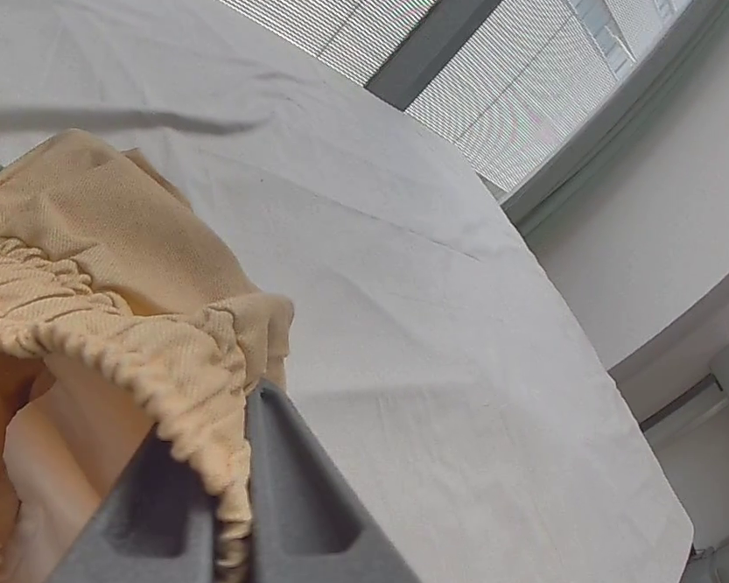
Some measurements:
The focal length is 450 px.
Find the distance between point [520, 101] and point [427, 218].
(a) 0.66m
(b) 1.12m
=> b
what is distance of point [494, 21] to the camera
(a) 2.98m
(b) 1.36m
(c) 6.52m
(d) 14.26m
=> b
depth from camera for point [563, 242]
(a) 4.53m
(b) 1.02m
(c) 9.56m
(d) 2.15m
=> d
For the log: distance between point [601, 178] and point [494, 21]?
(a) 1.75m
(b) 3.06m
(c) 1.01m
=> c
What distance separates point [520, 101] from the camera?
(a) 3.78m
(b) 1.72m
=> b
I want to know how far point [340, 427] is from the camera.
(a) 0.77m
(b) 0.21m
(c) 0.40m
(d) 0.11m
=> c
